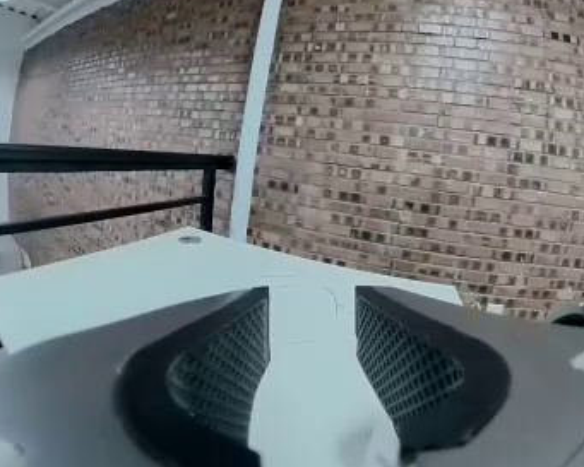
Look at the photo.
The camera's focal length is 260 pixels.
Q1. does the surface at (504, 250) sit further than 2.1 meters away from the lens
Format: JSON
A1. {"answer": false}

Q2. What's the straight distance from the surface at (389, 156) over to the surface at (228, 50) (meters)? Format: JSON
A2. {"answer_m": 1.185}

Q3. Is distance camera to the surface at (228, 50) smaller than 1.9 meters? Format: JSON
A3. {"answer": true}

